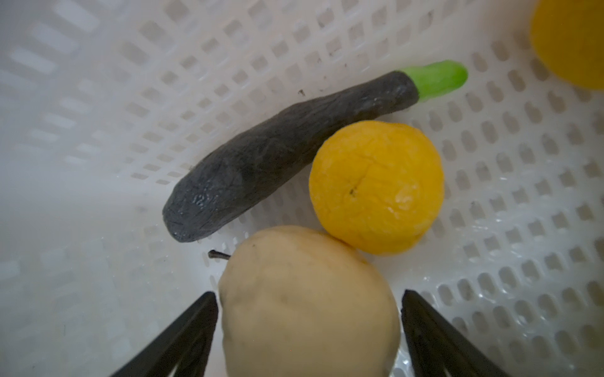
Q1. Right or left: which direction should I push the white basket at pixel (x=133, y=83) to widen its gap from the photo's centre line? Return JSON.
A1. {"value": "left"}

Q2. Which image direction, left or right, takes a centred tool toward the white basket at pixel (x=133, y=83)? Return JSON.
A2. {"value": "left"}

